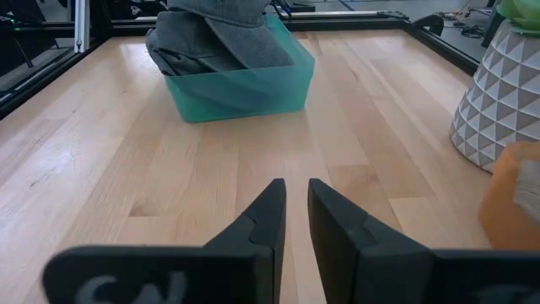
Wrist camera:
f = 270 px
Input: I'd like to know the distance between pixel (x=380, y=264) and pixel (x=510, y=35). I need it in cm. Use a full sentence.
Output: A string stretched from pixel (x=380, y=264) to pixel (x=510, y=35) would measure 29.4 centimeters.
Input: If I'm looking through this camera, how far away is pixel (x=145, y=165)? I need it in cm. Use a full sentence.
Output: Measured from the camera, pixel (x=145, y=165) is 30.4 centimeters away.
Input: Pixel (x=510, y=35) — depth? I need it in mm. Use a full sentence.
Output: Pixel (x=510, y=35) sits 238 millimeters from the camera.
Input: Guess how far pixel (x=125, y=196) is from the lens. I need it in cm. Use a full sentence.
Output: From where the picture was taken, pixel (x=125, y=196) is about 26.9 centimeters away.
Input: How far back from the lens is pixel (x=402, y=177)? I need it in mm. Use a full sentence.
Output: From the lens, pixel (x=402, y=177) is about 281 millimeters away.
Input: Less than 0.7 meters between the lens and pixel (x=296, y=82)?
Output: yes
